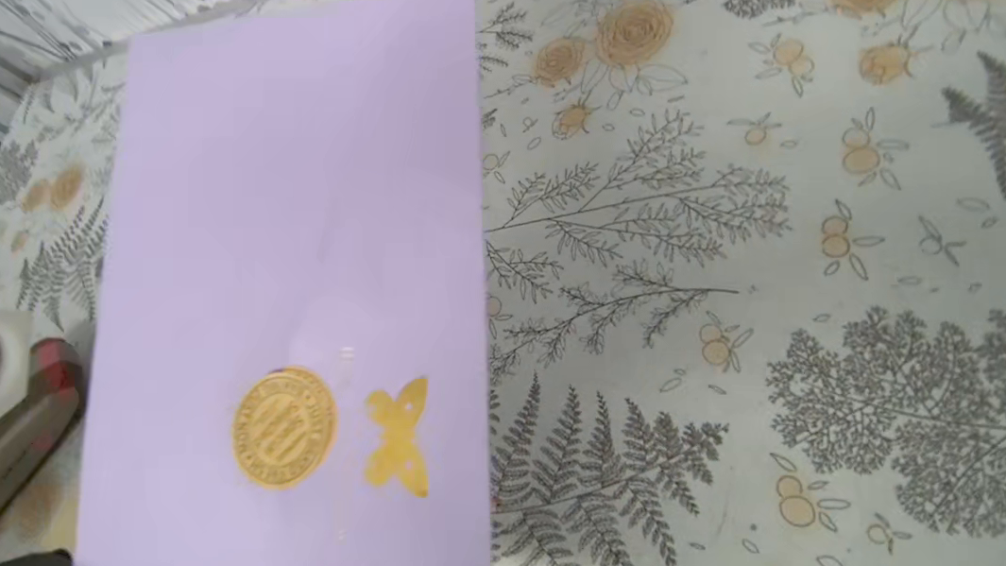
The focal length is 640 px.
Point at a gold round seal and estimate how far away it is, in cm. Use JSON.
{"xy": [282, 426], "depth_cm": 15.3}
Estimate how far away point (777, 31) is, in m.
0.297
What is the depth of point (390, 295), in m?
0.150
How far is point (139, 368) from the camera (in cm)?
16.6
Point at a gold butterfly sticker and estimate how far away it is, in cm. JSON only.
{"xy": [397, 433], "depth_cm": 14.5}
